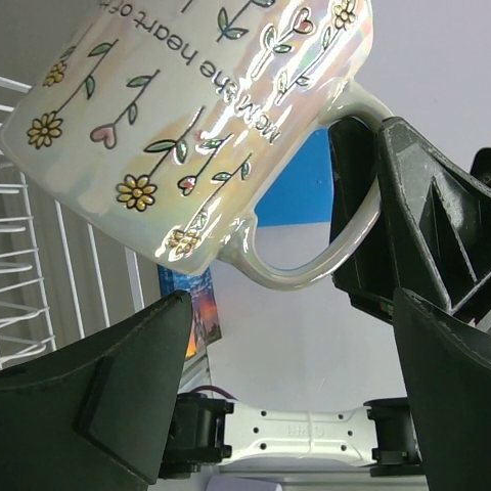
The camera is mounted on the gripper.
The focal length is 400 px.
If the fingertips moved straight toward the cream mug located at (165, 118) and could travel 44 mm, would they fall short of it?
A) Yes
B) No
A
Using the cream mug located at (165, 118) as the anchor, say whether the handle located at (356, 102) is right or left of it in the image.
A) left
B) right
B
